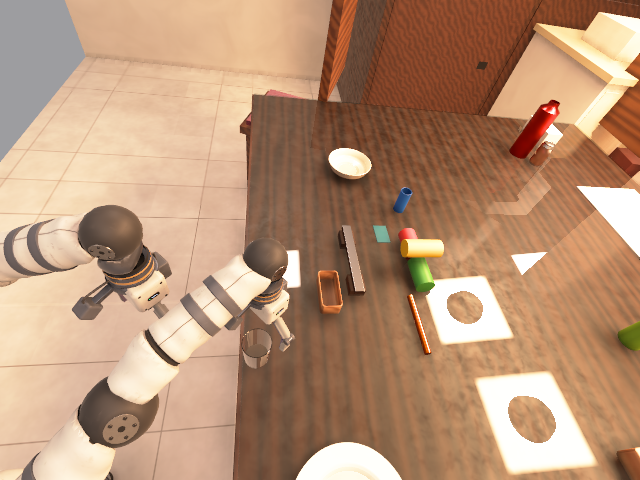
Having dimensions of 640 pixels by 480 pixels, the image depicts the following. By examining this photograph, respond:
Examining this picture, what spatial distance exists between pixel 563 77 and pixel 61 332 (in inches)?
128.60

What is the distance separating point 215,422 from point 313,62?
11.042 feet

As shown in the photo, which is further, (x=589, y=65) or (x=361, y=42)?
(x=361, y=42)

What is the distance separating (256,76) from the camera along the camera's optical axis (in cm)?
343.9

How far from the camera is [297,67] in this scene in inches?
136.10

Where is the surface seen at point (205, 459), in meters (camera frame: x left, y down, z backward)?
(0.461, 0.883, -1.312)

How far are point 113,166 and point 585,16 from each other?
355.5cm

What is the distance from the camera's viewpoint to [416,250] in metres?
1.01

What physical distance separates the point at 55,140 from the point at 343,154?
2254mm

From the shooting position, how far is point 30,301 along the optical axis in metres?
1.60

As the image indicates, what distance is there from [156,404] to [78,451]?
88mm

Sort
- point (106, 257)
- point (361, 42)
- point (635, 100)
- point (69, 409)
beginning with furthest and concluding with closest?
point (361, 42), point (635, 100), point (69, 409), point (106, 257)

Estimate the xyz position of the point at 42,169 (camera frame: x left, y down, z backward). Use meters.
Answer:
(1.840, -0.468, -2.162)

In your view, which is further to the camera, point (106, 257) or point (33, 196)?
point (33, 196)

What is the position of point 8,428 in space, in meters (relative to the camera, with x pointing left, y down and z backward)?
(1.223, 0.740, -1.280)

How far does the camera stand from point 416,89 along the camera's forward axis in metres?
2.67

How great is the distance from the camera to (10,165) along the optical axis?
2142 millimetres

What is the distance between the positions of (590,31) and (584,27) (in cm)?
34.6

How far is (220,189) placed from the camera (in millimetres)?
2294

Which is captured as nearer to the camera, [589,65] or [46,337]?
[46,337]

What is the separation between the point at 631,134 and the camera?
6.220ft

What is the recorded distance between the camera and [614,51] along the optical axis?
203.6 centimetres

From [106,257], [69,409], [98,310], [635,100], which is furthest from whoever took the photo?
[635,100]
